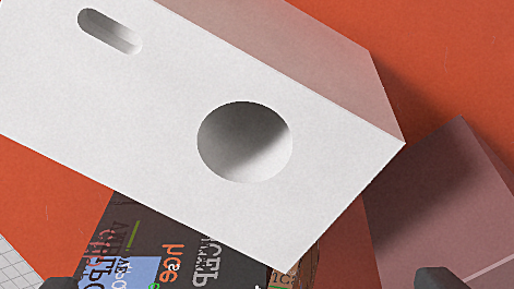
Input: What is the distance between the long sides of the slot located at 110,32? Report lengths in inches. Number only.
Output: 0.3
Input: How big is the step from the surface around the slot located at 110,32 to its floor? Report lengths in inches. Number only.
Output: 0.3
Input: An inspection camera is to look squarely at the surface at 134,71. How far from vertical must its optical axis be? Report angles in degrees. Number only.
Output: 0
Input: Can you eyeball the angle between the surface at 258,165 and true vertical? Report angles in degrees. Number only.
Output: 0
